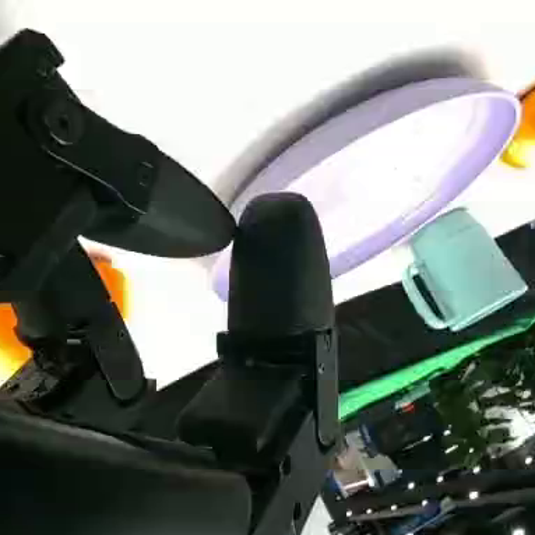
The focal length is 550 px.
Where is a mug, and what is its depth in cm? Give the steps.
Pixel: (460, 264)
Edges: (411, 302), (497, 244)
Span in pixels = sqrt((497 - 411)**2 + (302 - 244)**2) = 104 px
True span ~ 9.2 cm
Distance from the camera = focal length * true span / span in pixels = 550 * 9.2 / 104 = 48.7 cm
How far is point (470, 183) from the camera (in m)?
0.36
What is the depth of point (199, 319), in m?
0.43
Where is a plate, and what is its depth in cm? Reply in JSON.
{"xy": [397, 154], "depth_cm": 31.6}
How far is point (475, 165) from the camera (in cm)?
34.5
